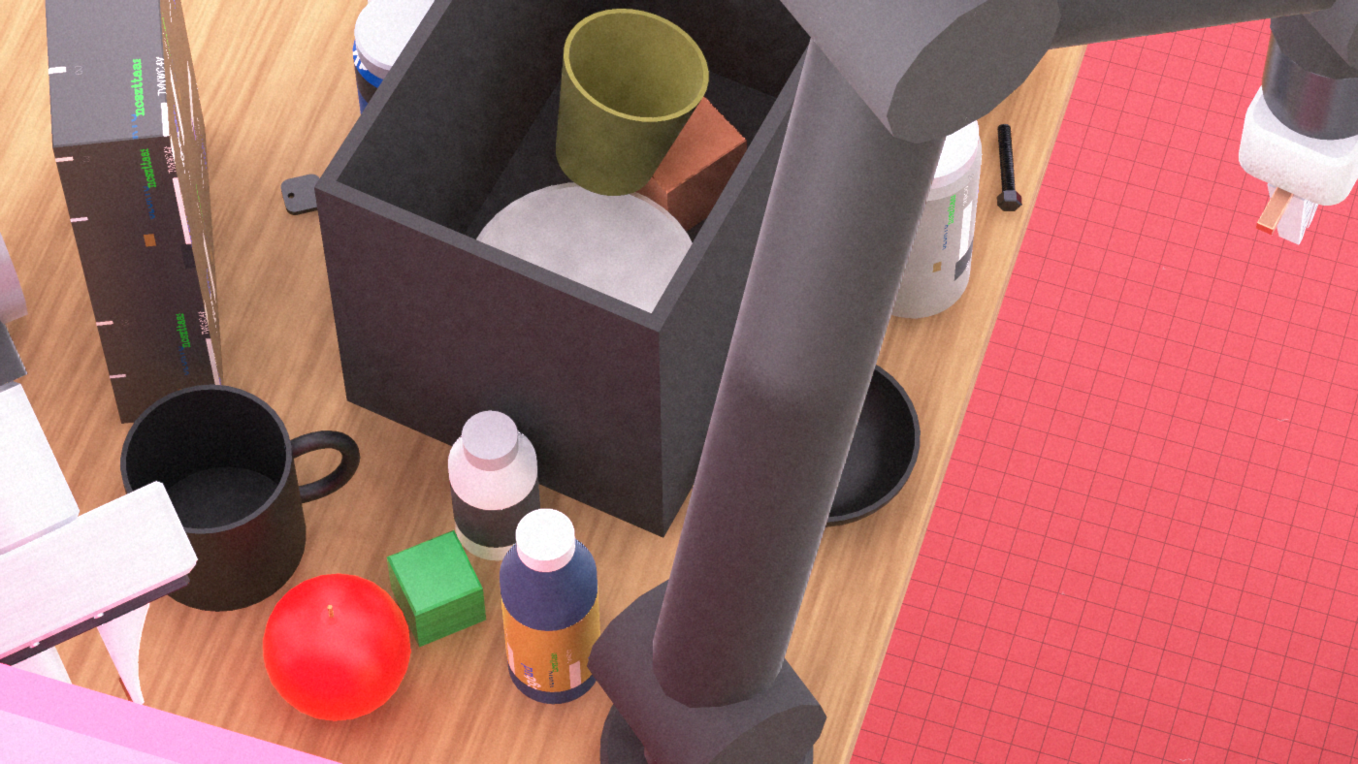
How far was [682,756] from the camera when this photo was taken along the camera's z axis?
207.0 centimetres

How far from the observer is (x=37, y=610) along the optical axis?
6.459 feet

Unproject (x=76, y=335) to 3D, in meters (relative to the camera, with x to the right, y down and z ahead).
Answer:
(-0.344, -0.026, 2.342)

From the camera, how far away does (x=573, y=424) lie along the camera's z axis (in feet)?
7.253

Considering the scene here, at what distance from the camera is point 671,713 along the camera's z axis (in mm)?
2073

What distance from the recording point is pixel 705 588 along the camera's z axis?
6.530ft

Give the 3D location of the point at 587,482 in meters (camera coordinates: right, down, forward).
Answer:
(-0.051, 0.055, 2.260)

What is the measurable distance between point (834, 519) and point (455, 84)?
0.316 m

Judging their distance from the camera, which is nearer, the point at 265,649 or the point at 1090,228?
the point at 265,649

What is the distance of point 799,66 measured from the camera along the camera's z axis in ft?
7.105

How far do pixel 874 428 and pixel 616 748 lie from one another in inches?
10.07

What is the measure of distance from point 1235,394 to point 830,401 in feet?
4.254

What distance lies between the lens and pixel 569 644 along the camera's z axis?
2164 mm

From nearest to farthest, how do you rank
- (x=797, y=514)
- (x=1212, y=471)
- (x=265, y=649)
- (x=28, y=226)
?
1. (x=797, y=514)
2. (x=265, y=649)
3. (x=28, y=226)
4. (x=1212, y=471)

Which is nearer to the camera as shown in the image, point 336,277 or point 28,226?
point 336,277

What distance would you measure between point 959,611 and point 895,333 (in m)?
0.707

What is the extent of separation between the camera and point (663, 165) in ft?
7.642
